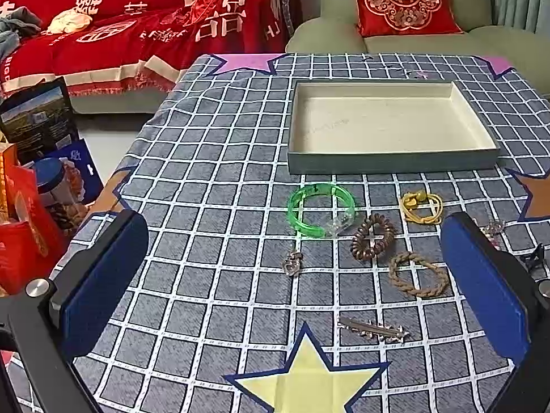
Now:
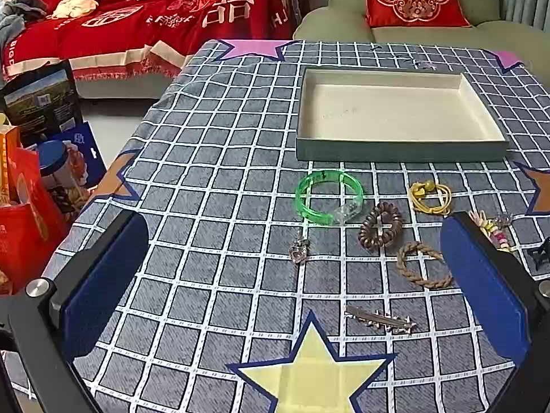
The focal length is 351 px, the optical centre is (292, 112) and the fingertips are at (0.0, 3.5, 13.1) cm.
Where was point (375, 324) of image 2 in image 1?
[368, 334]
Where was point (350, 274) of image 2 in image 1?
[342, 285]
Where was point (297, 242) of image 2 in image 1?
[290, 255]
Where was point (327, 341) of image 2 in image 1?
[321, 351]
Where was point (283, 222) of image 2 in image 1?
[276, 236]
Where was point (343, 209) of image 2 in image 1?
[336, 221]
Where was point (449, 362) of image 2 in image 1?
[442, 369]
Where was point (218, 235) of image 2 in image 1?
[212, 250]
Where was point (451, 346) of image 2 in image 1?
[444, 354]
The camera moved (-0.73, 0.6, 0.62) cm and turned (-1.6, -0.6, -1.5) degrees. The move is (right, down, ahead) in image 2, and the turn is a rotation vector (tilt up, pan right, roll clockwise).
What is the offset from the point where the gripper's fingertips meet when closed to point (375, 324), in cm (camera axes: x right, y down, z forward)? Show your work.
Same point in image 1: (368, 334)
Lens distortion: too large to triangulate
Depth by eye ≈ 25.4 cm
Right of the camera ≈ 7.1 cm
Down from the camera ≈ 18.1 cm
Offset = (right, down, depth) - fingertips = (7.1, 18.1, 25.4) - (0.0, 3.5, 13.1) = (7.1, 14.6, 12.3) cm
If I closed now, would that point be between the fingertips? no
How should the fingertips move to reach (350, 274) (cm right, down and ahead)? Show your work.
Same point in image 1: (342, 285)
Lens distortion: too large to triangulate
Depth by eye ≈ 30.3 cm
Right of the camera ≈ 5.4 cm
Down from the camera ≈ 15.2 cm
Offset = (right, down, depth) - fingertips = (5.4, 15.2, 30.3) - (0.0, 3.5, 13.1) = (5.4, 11.7, 17.2) cm
If I closed now, would that point be between the fingertips? no
